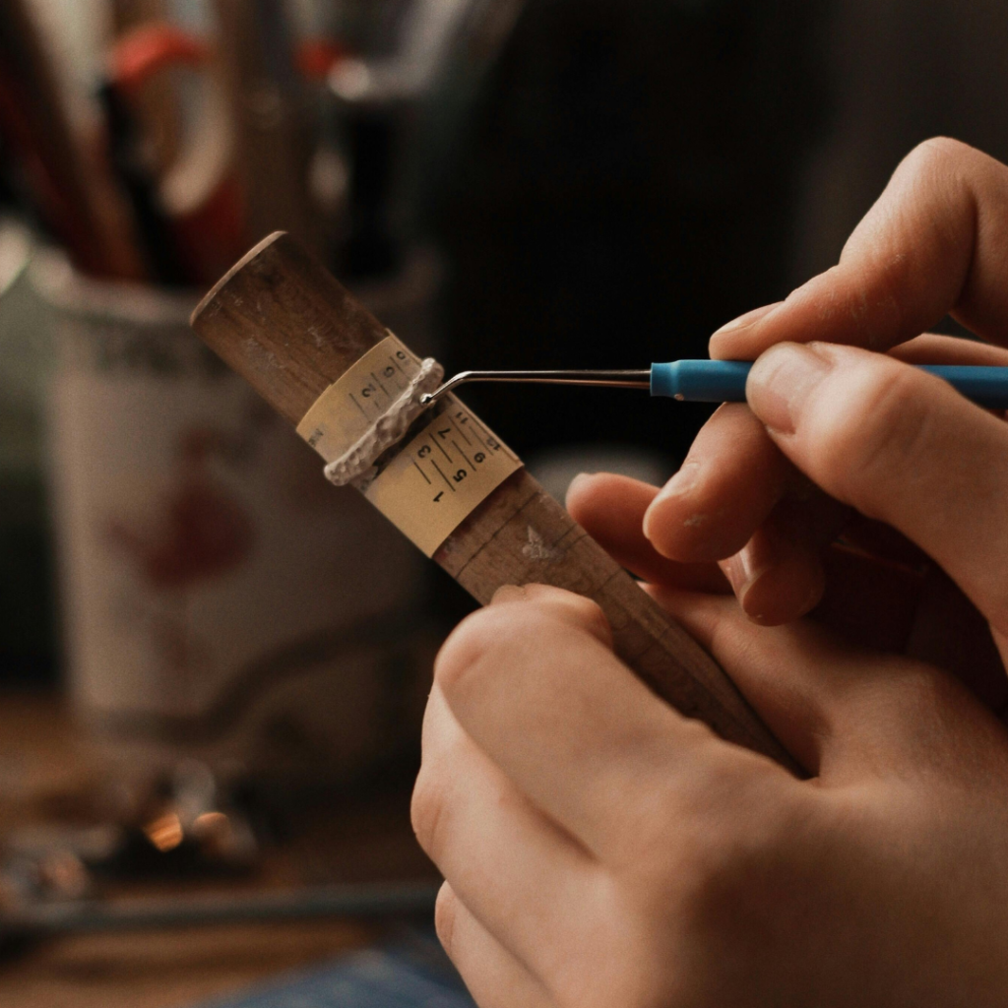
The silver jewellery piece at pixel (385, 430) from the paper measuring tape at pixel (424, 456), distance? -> Around 8 millimetres
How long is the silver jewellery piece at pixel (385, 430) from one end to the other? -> Around 23 millimetres
